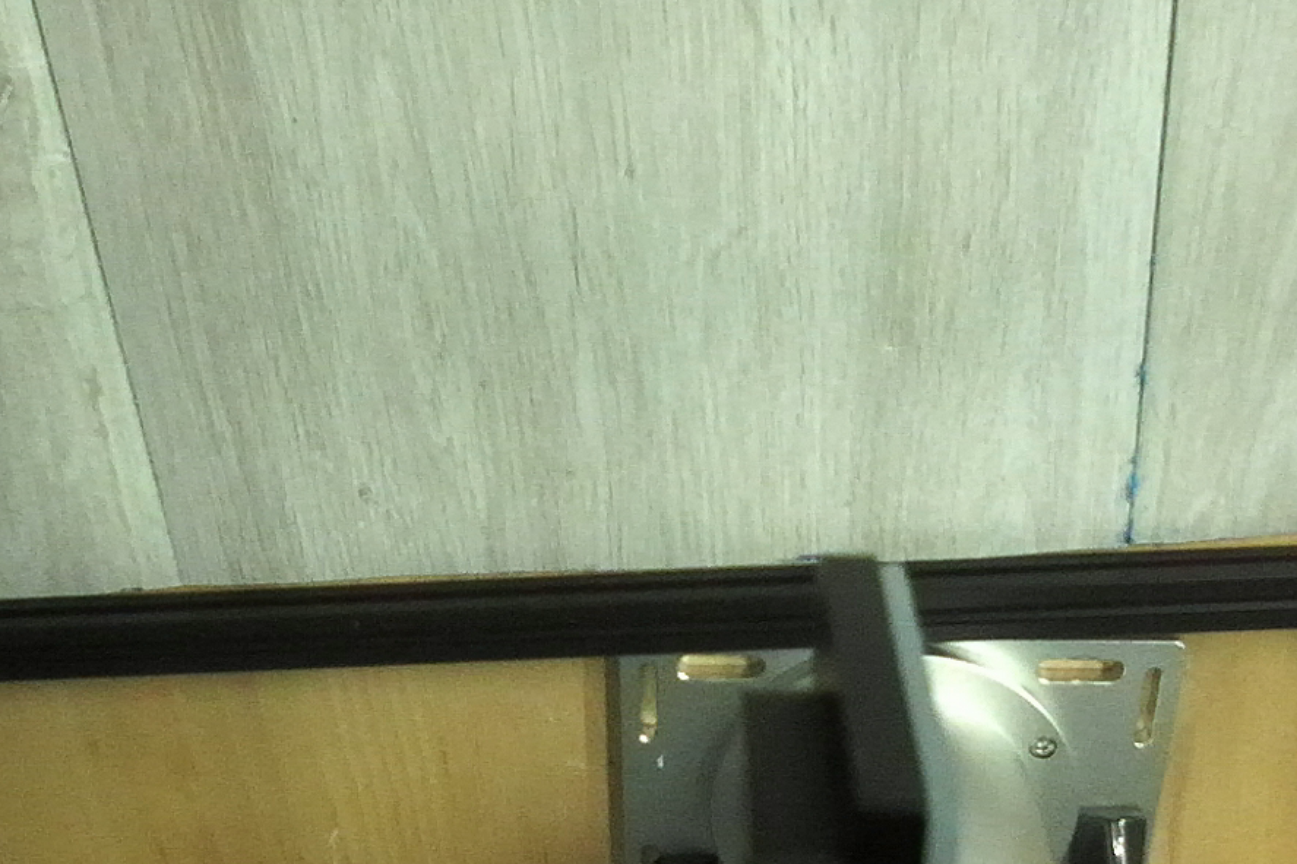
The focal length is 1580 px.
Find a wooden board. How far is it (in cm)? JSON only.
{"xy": [614, 144], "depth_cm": 44.4}
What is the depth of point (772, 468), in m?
0.494
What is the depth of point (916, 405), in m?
0.483
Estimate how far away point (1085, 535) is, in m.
0.503
